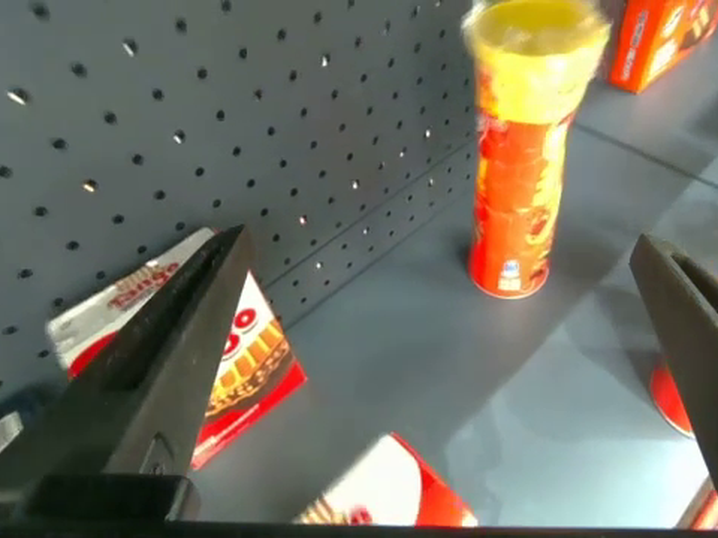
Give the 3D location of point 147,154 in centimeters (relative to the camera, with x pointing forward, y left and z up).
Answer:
(25.9, 10.7, 5.9)

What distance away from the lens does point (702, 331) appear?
0.274 ft

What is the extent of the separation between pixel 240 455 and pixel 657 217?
0.398 metres

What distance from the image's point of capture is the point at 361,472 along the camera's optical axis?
18.7cm

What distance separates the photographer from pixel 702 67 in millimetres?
515

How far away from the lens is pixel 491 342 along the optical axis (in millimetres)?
361

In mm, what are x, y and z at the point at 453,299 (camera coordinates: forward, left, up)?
(392, -79, -25)

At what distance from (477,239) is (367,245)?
9.9 centimetres

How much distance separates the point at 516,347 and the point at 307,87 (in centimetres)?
23.2

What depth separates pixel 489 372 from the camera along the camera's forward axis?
34.6 centimetres

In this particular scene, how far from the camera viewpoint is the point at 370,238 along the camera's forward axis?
16.16 inches

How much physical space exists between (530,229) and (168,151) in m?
0.225

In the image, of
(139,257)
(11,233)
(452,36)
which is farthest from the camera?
(452,36)

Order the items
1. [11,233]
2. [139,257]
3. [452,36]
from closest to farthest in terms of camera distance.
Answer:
[11,233]
[139,257]
[452,36]

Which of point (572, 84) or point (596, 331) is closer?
point (572, 84)

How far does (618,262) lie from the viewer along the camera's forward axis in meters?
0.391

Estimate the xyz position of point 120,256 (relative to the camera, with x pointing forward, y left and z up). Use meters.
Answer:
(0.282, 0.131, 0.007)

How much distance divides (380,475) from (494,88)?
0.656 feet

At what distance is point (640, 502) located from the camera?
0.905 feet

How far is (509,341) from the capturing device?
359mm

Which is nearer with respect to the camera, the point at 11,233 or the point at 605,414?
the point at 11,233

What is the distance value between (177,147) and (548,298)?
286mm

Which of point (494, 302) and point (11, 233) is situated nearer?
point (11, 233)
